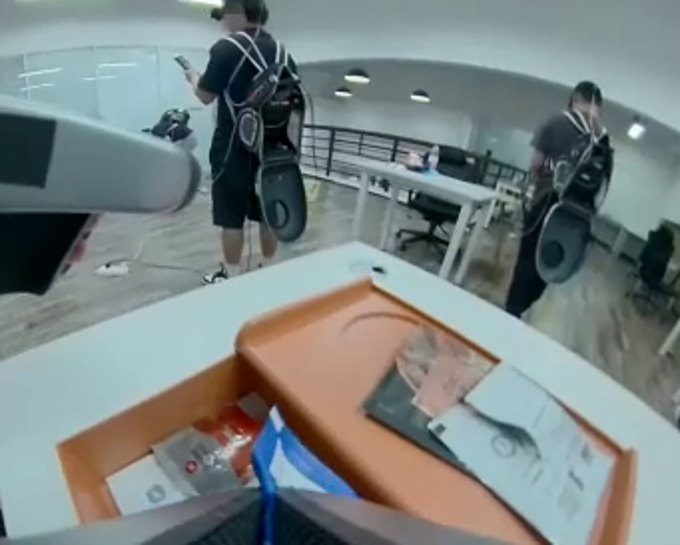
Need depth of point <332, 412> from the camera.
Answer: 14.5 cm
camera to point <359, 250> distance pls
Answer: 56.1 cm
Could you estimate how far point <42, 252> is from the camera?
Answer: 8.9 cm
